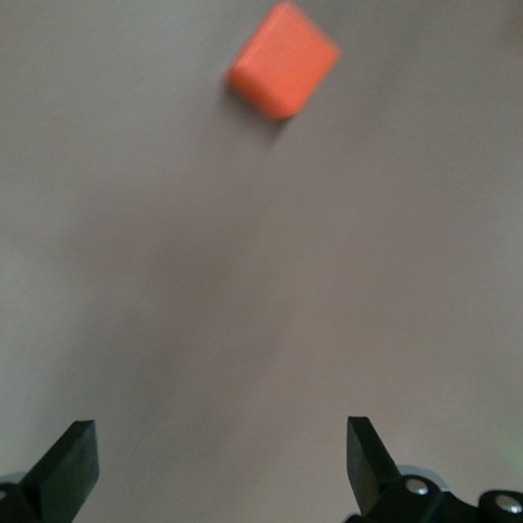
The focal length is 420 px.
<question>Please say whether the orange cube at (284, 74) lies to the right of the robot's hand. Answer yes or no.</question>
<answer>yes</answer>
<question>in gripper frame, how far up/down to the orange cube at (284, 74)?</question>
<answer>up by 17.6 cm</answer>
